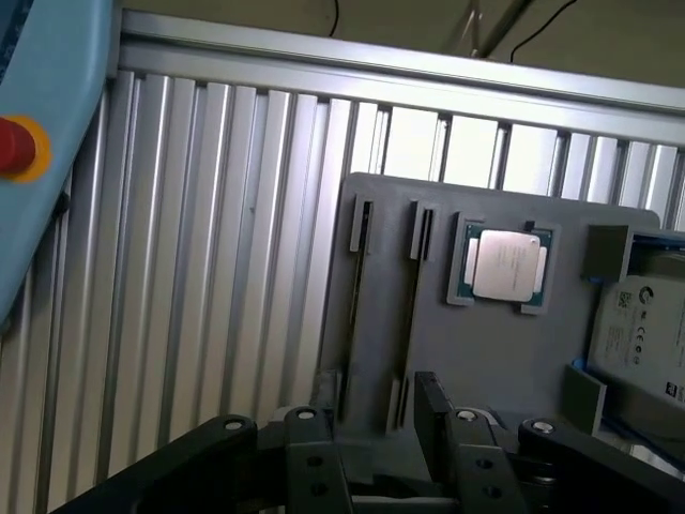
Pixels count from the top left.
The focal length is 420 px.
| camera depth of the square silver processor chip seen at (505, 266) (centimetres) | 25.8 |
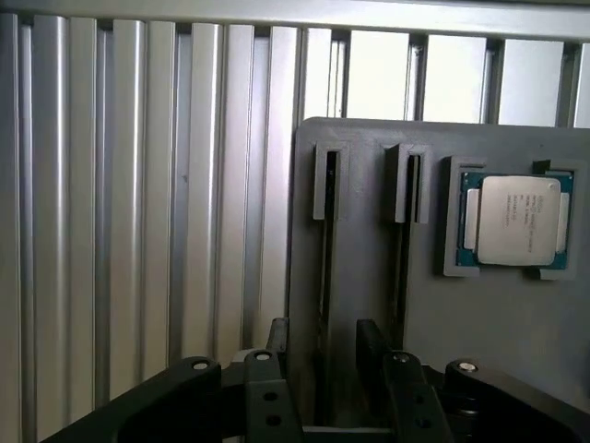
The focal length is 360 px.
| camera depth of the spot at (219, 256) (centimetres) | 19.1 |
